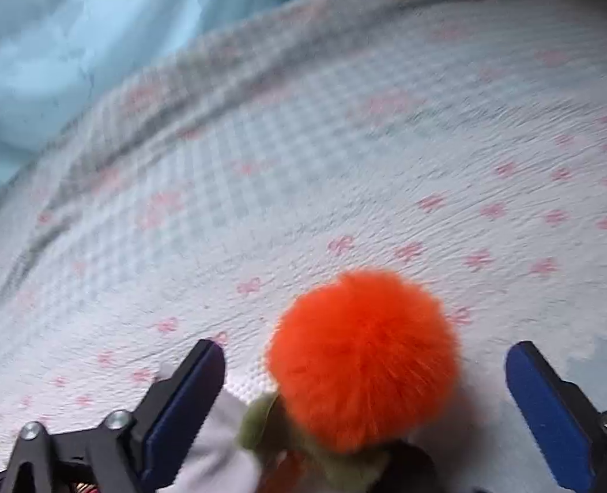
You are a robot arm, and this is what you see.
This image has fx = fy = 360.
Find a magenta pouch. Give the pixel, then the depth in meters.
This image doesn't seem to have a magenta pouch in it.
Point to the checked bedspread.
(362, 140)
